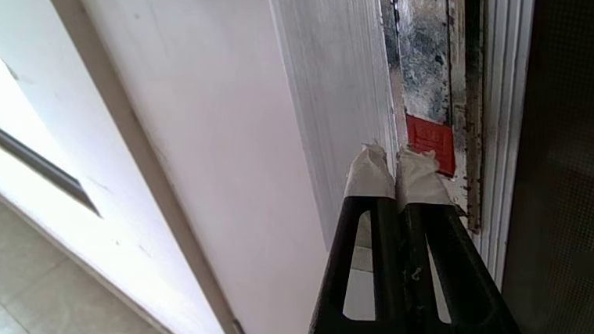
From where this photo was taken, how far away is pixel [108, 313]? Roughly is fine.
1.9 meters

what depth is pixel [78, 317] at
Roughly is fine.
1.9 meters

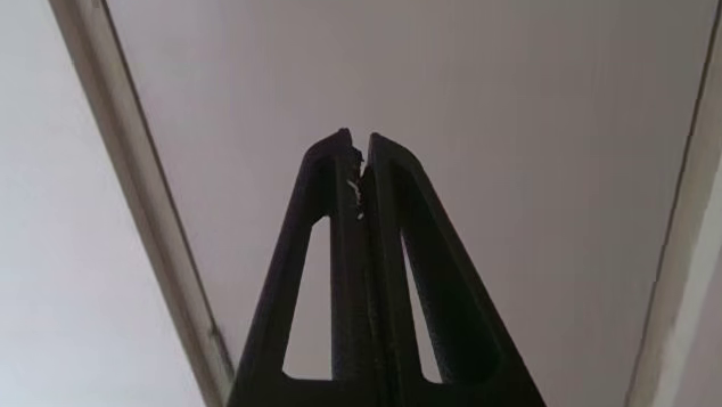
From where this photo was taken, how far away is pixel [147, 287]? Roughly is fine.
0.8 meters

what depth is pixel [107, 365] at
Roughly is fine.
0.9 meters

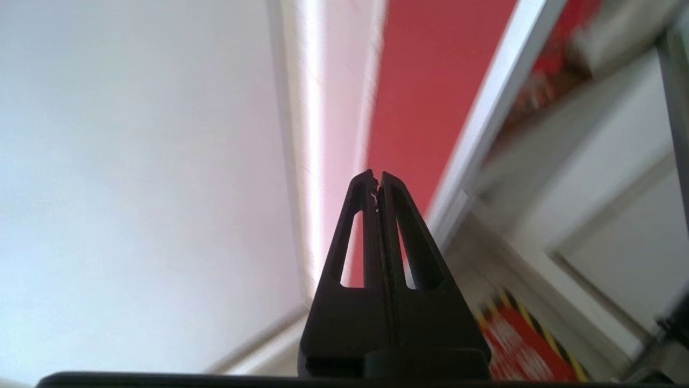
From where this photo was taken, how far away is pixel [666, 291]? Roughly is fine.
1.0 meters

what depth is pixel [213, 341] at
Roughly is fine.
0.8 meters

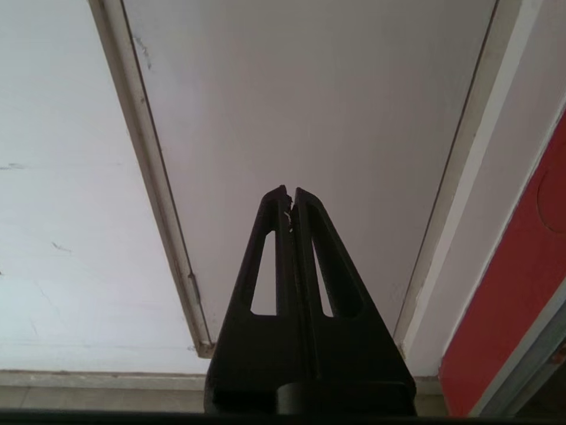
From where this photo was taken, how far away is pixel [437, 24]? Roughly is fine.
0.5 meters

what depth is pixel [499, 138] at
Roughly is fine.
0.6 meters

